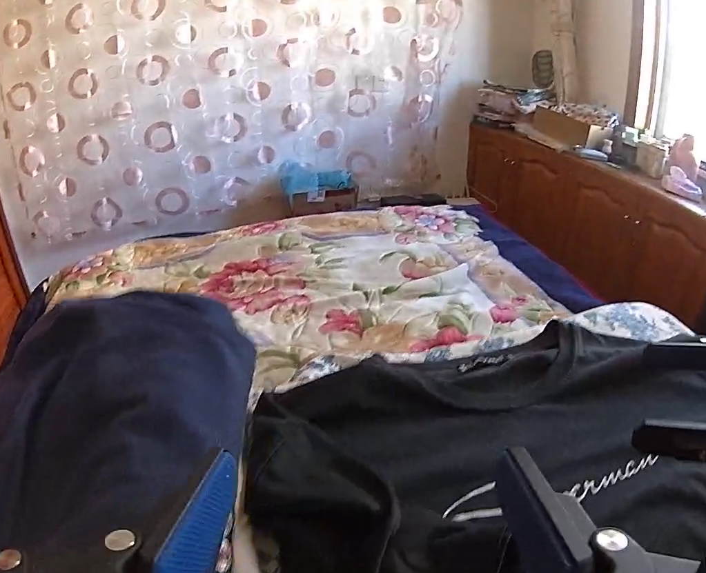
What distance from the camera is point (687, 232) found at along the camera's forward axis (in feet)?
3.524

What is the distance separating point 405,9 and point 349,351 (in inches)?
66.79

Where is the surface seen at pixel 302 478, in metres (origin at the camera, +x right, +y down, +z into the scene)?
(-0.031, 0.114, 0.237)

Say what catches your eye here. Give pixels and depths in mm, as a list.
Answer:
- floral quilt (348,285): 1006 mm
- navy garment (114,395): 191 mm
- black T-shirt (514,436): 287 mm
- low cabinet (618,216): 1346 mm

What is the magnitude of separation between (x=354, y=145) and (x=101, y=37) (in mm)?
1271

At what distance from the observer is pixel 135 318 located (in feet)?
0.782

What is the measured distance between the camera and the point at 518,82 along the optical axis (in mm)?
2026

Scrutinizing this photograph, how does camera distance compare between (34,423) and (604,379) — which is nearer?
(34,423)

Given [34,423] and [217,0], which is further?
[217,0]

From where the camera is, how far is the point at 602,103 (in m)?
1.671

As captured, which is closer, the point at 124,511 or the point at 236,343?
the point at 124,511

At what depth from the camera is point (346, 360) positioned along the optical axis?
2.261ft

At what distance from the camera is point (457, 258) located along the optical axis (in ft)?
3.706

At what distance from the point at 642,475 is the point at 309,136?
73.68 inches

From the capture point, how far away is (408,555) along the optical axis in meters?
0.192

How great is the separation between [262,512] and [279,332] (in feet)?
2.053

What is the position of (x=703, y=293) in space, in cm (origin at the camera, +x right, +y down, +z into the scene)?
(112.0, -2.8, 103.6)

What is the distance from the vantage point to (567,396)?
1.067ft
